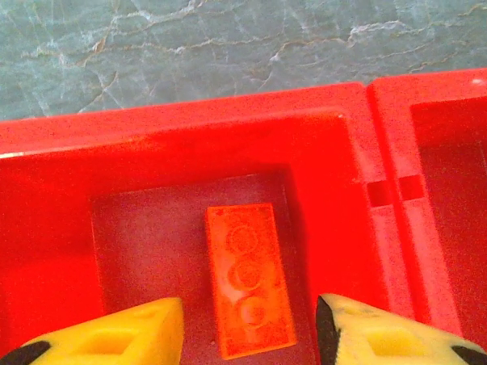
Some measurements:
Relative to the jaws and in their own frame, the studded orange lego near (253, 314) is 0.3 centimetres to the right, 3.1 centimetres down and 2.9 centimetres forward.
